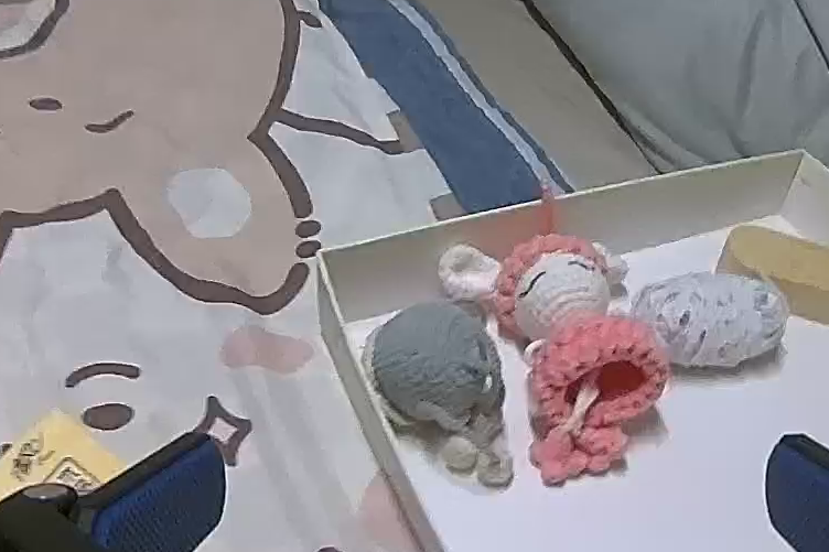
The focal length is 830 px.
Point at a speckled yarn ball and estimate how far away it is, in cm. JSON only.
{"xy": [709, 318], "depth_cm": 38.2}
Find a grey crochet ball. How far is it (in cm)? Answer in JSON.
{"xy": [434, 366], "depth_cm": 32.8}
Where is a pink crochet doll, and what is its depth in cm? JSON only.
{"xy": [568, 339], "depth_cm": 33.7}
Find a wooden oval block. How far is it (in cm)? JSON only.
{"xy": [795, 273], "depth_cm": 43.7}
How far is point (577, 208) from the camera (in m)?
0.428
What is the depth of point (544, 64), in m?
0.645
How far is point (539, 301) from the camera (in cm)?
37.1
